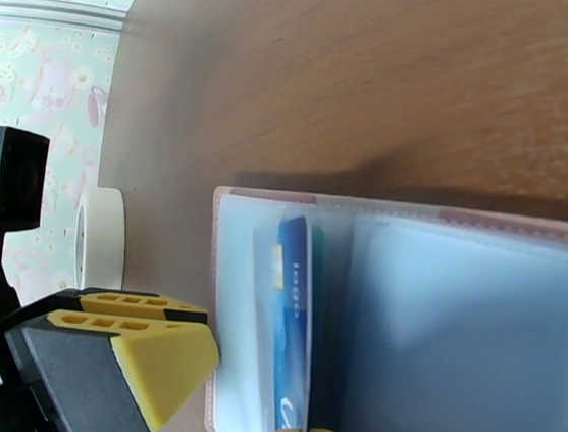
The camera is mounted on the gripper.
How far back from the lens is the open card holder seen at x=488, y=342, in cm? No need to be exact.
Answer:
7
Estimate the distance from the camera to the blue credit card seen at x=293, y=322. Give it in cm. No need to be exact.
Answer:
10
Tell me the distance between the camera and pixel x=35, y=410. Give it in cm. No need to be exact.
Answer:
12
